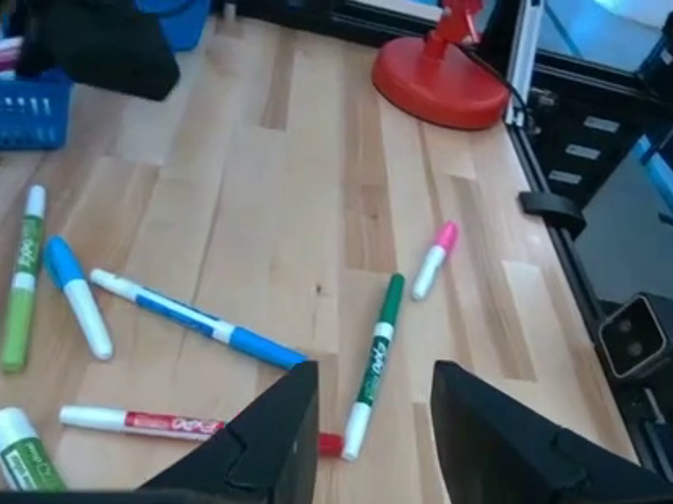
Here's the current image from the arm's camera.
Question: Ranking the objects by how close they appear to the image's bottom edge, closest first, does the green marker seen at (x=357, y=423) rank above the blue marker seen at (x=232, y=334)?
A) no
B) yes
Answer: B

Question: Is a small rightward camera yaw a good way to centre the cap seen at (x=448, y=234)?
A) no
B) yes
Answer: B

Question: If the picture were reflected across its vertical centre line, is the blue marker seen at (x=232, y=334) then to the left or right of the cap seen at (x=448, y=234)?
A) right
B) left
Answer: A

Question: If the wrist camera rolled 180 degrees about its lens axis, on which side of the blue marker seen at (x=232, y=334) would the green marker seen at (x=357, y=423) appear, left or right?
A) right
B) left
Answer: B

